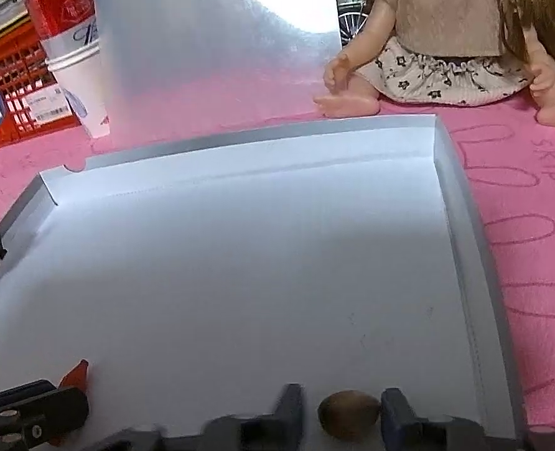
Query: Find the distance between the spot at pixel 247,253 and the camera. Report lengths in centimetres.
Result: Around 25.1cm.
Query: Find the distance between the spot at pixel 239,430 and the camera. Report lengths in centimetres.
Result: Around 8.5cm.
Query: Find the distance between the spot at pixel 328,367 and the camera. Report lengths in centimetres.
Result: Around 18.6cm.
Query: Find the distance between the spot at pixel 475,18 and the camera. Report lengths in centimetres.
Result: Around 31.7cm.
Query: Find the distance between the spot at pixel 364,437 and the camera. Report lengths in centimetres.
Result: Around 15.6cm.
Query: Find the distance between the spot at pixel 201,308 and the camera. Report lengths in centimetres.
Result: Around 22.8cm.
